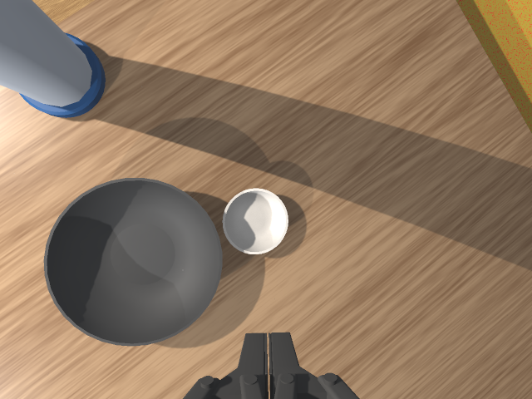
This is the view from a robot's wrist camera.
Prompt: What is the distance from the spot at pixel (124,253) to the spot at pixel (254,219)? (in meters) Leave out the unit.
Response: 0.16

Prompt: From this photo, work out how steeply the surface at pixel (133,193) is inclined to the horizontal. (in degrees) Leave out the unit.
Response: 46

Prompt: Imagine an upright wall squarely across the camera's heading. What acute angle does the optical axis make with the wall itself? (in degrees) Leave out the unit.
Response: 11

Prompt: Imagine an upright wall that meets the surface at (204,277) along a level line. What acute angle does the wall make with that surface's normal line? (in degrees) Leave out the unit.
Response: 50

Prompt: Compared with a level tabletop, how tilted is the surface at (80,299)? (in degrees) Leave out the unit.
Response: 51

